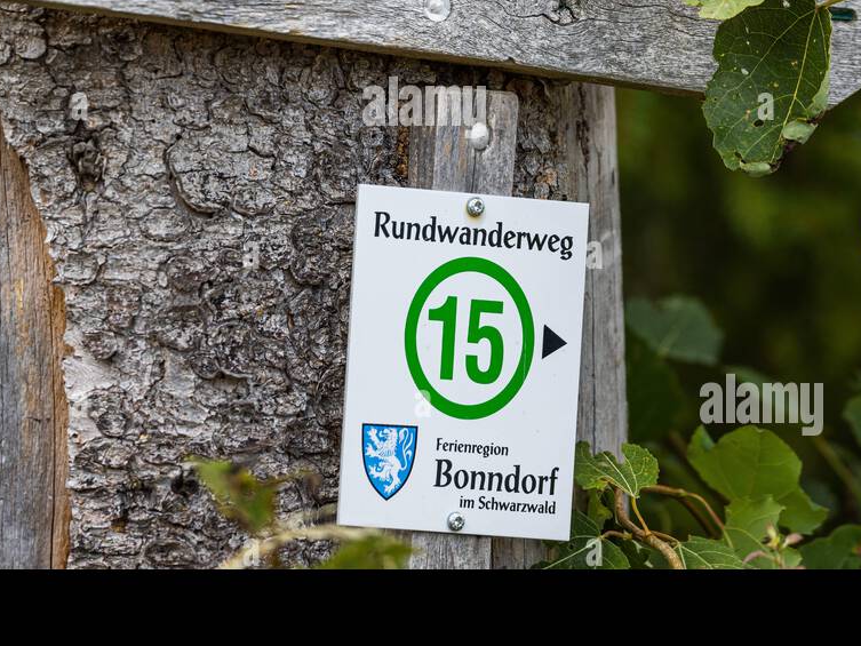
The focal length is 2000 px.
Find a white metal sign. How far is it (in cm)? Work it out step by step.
Pixel: (463, 364)
Endpoints: (454, 529), (469, 194)
Size in the image = sqrt((469 - 454)^2 + (529 - 194)^2) = 335 px
Physical size ≈ 14.0 cm
Distance = focal length * physical size / size in the image = 2000 * 14.0 / 335 = 83.6 cm
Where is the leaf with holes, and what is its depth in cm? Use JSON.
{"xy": [767, 82], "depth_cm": 82.4}
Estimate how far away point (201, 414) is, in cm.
80.5
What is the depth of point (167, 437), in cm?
80.2
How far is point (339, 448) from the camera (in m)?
0.829
